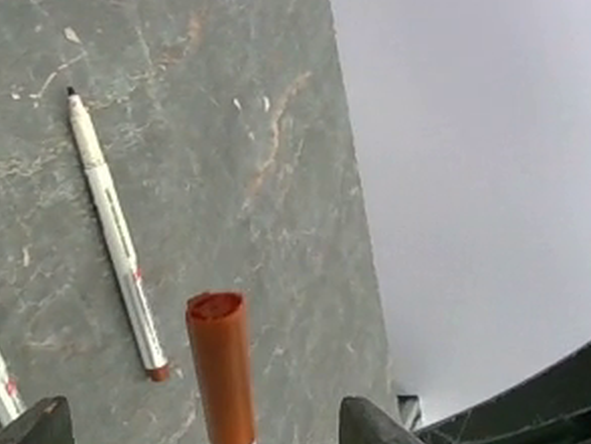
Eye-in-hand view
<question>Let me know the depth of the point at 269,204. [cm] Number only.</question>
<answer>50.5</answer>
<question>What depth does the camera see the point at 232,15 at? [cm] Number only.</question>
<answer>49.0</answer>
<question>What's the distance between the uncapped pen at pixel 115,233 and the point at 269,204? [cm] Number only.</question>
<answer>19.0</answer>
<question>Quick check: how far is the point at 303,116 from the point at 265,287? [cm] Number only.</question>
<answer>15.9</answer>
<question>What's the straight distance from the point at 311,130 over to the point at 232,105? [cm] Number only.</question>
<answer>13.7</answer>
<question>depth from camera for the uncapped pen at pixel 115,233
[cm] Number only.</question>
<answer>32.5</answer>
